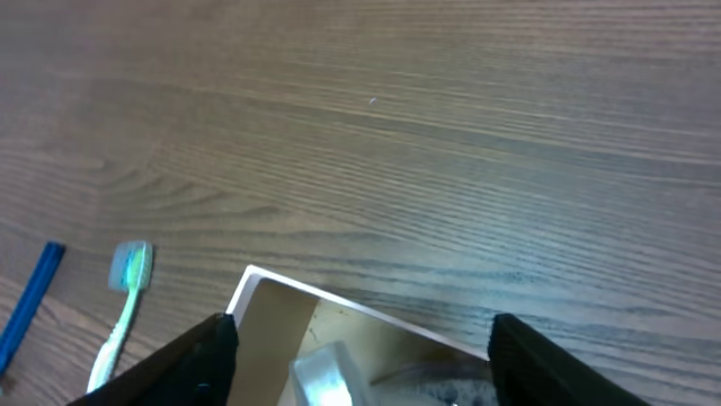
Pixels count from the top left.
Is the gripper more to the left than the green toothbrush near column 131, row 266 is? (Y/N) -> N
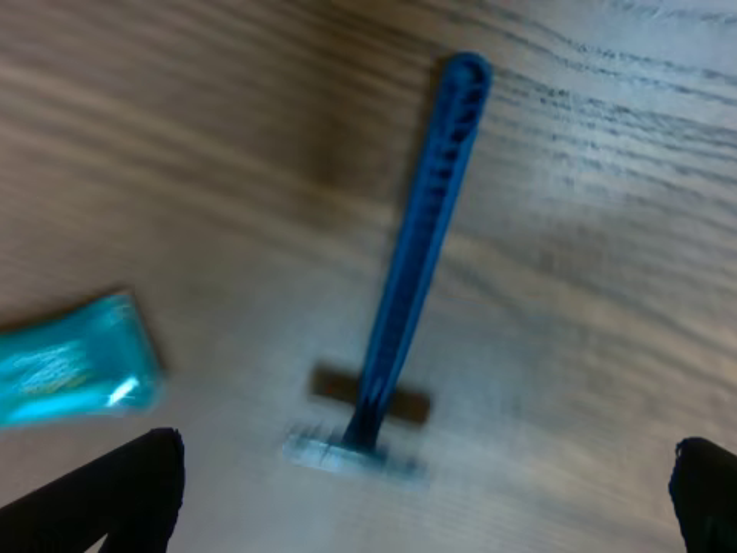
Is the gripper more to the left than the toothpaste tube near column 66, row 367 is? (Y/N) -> N
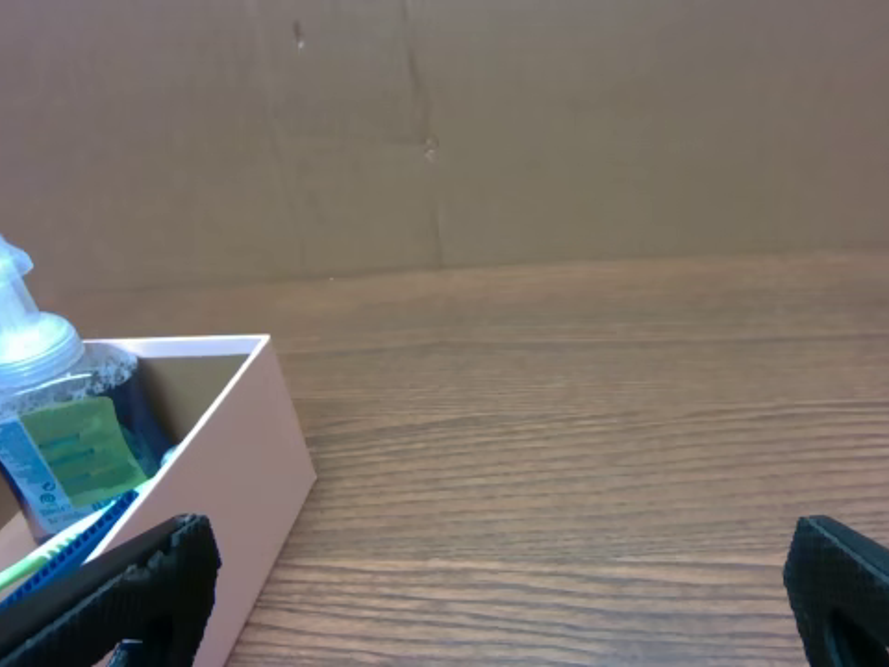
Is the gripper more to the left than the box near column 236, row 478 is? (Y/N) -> N
